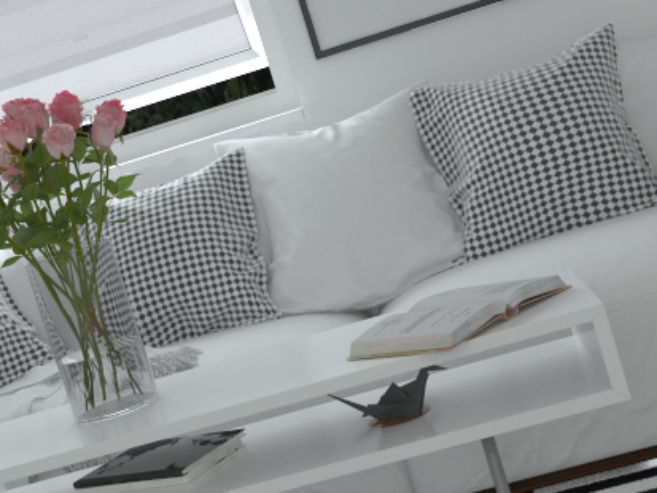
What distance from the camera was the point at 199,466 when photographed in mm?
2446

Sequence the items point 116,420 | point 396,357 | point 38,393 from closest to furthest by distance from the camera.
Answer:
1. point 396,357
2. point 116,420
3. point 38,393

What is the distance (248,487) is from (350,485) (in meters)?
0.74

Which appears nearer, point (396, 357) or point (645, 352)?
point (396, 357)

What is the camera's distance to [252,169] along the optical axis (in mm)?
3665

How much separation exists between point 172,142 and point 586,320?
83.7 inches

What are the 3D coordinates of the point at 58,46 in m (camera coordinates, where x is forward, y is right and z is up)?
(4.43, -0.86, 0.64)

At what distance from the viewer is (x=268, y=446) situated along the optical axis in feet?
8.41

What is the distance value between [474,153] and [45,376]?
46.1 inches

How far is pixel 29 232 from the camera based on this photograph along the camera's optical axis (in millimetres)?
2456

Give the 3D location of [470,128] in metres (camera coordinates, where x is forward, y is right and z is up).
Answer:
(3.52, 0.34, 0.29)

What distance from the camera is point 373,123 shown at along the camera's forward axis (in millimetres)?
3608

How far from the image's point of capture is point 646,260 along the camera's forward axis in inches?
119

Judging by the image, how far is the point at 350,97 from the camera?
158 inches

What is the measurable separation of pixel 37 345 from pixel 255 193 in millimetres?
683

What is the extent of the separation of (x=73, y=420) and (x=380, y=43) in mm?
1768

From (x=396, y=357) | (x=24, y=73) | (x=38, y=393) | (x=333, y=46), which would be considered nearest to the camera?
(x=396, y=357)

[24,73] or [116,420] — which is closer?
[116,420]

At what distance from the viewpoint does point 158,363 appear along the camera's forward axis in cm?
313

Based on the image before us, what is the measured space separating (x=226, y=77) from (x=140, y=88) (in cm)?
28

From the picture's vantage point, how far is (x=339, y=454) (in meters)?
2.37

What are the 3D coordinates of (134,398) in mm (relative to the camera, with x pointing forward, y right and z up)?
(2508, -347, -272)

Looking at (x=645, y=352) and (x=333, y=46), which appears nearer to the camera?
(x=645, y=352)
